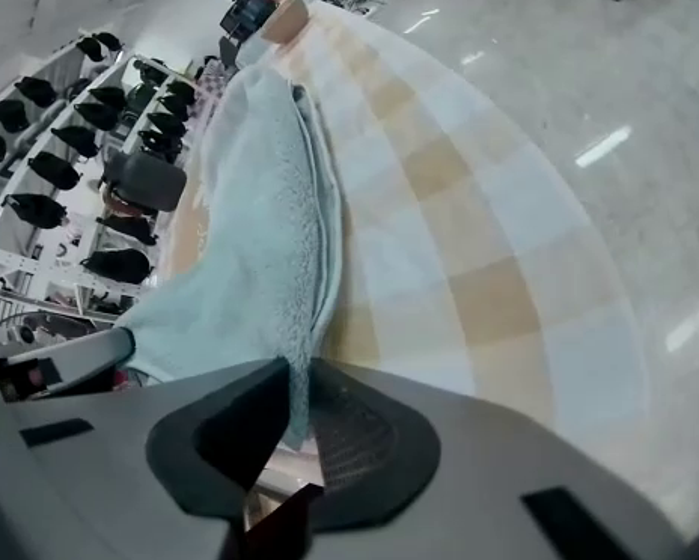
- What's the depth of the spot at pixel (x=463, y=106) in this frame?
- 0.105 meters
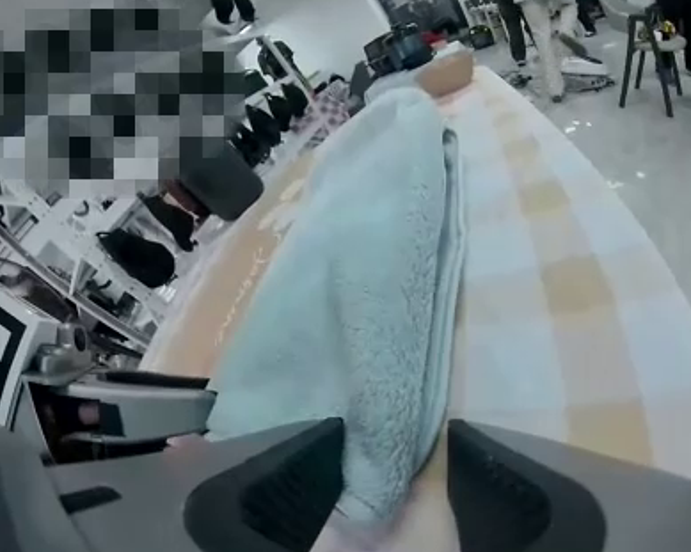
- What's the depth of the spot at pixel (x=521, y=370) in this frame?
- 0.095 meters
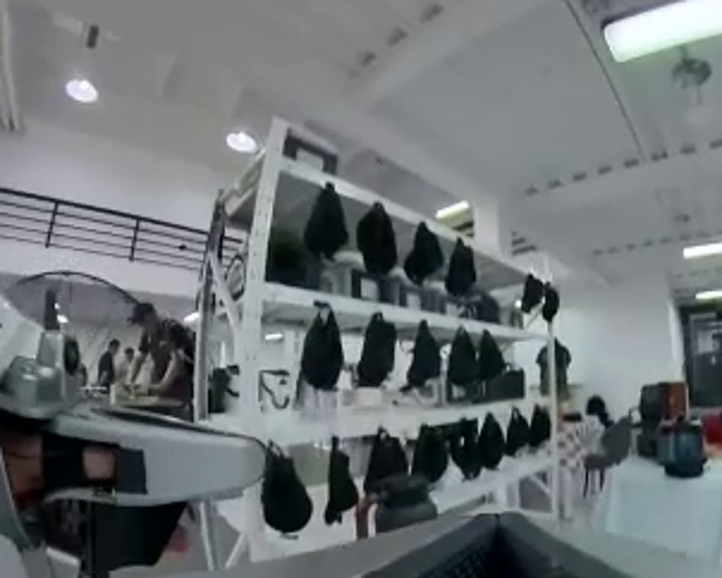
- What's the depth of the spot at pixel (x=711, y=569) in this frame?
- 0.035 meters
